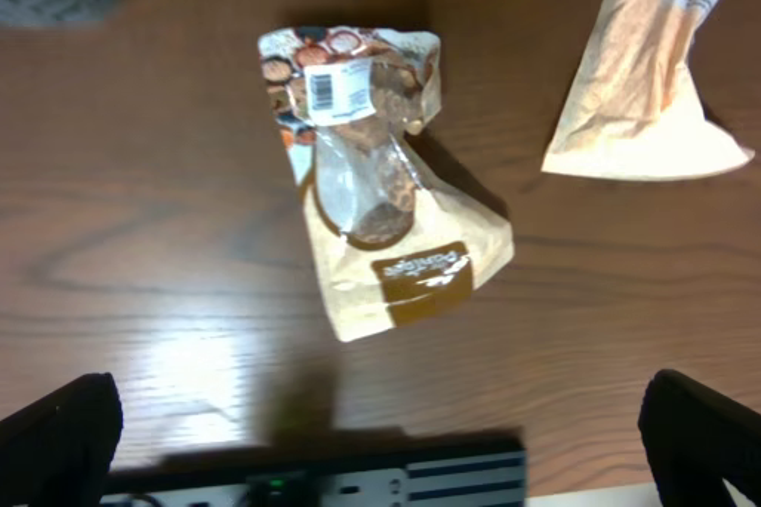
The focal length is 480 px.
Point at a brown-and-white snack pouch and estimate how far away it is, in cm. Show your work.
Location: (412, 245)
Edge pixels: (354, 29), (430, 315)
Size in the image = √((430 - 354)² + (315 - 29)²) = 296 px
Physical size ≈ 20.7 cm
Depth = focal length · physical size / size in the image = 480 · 20.7 / 296 = 33.6 cm
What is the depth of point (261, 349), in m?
0.367
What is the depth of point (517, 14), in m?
0.358
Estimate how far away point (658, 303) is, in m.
0.411
